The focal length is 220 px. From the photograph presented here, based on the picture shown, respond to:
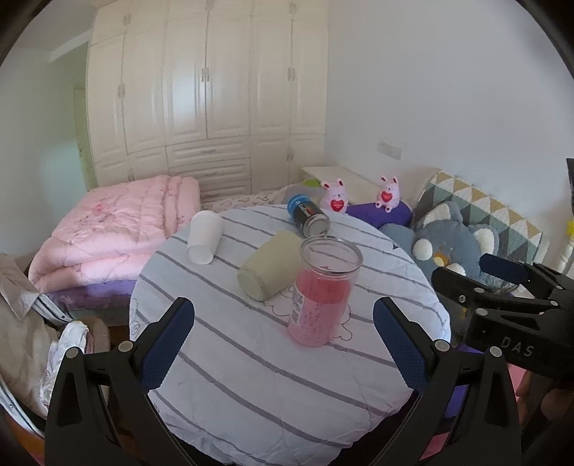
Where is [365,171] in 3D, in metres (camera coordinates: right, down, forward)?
(0.666, -0.521, 1.637)

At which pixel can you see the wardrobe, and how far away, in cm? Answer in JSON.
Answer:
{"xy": [205, 89], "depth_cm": 153.6}

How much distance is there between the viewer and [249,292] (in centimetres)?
32.5

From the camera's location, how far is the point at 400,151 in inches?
48.48

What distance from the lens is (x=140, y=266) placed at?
2.535ft

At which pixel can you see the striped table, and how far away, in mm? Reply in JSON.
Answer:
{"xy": [251, 358], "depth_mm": 241}

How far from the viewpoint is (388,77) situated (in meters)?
1.102

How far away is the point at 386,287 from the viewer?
347mm

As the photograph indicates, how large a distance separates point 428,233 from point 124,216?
1390 millimetres

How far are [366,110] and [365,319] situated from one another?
65.68 inches

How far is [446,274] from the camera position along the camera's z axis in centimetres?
12.0

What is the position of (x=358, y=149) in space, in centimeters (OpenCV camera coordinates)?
(63.2, -71.4, 165.5)

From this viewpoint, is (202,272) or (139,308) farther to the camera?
(202,272)

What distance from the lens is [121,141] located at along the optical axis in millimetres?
1479

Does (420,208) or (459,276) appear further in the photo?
(420,208)

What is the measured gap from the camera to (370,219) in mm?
911

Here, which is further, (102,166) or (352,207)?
(102,166)

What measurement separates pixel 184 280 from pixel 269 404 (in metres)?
0.250

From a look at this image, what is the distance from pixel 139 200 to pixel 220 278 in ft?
3.282
